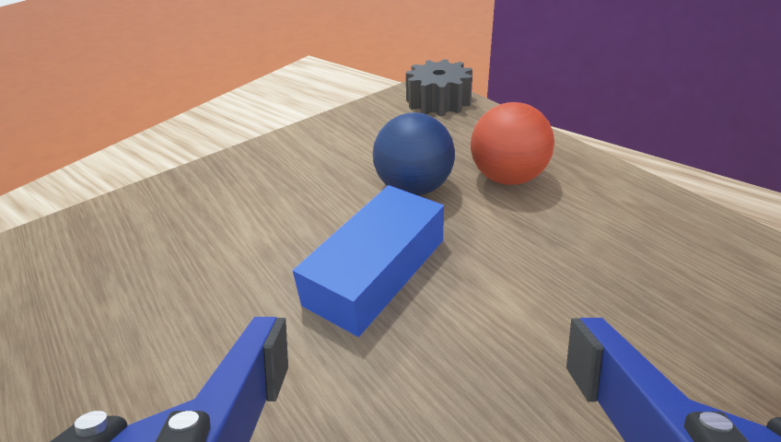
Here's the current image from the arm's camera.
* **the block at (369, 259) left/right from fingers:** 2 cm to the left.
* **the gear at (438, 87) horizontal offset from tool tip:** 2 cm to the right.
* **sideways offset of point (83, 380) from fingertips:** 13 cm to the left.
